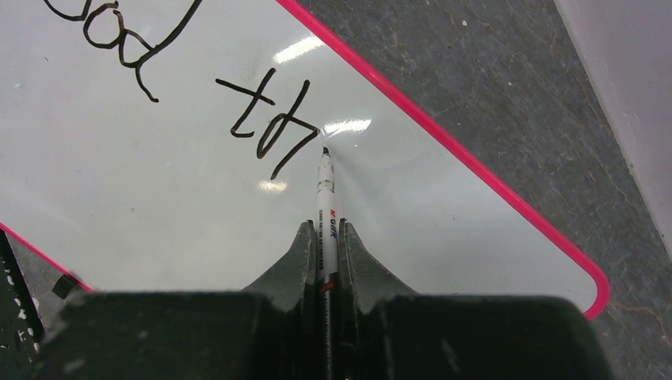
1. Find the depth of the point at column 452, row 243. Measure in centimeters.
About 19.8 cm
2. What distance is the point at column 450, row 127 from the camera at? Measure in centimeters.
About 41.7 cm
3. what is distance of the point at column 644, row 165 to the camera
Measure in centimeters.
About 46.8 cm
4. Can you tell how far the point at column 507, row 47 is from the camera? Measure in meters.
About 0.446 m
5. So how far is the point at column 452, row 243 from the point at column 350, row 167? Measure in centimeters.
About 7.3 cm
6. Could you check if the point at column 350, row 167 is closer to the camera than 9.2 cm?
No
